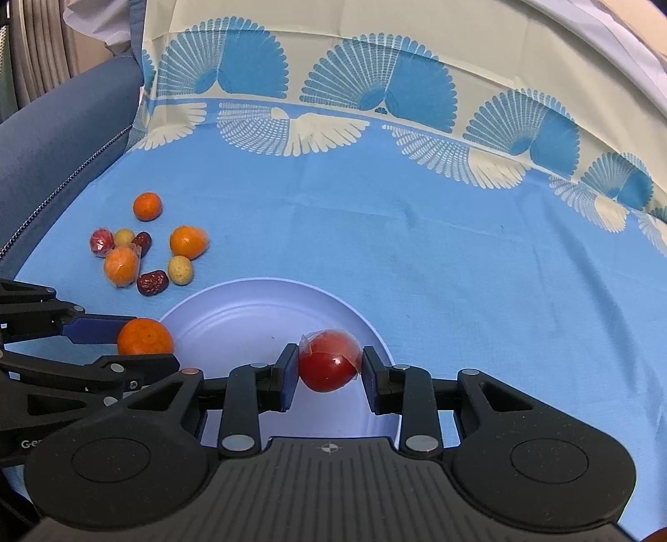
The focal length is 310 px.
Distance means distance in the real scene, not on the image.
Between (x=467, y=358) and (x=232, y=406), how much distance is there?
0.232 metres

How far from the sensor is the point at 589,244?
360mm

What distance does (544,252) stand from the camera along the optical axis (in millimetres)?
343

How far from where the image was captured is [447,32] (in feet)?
1.230

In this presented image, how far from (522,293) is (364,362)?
0.264 metres

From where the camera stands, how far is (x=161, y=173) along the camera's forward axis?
0.393m

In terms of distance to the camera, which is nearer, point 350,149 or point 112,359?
point 112,359

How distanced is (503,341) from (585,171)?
0.531 meters

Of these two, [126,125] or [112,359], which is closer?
[112,359]

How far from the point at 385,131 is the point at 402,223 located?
223 mm

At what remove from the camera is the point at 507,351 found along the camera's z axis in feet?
0.832

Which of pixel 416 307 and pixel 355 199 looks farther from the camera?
pixel 355 199

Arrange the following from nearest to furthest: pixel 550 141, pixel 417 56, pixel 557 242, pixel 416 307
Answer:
pixel 416 307 → pixel 557 242 → pixel 417 56 → pixel 550 141

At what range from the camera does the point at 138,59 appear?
409 mm

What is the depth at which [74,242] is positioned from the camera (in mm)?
293

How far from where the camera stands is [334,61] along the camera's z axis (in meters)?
0.435

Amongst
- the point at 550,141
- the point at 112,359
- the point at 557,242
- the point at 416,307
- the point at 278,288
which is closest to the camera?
the point at 112,359

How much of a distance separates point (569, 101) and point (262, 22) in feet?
1.933

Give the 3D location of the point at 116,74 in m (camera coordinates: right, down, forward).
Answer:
(-0.395, -0.378, 0.373)

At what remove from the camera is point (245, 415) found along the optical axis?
6.8cm

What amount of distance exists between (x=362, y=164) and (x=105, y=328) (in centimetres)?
38.0

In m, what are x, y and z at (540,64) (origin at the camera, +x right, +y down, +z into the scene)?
(0.381, -0.393, 0.368)

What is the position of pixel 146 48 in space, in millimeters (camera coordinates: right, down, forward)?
(-368, -459, 405)
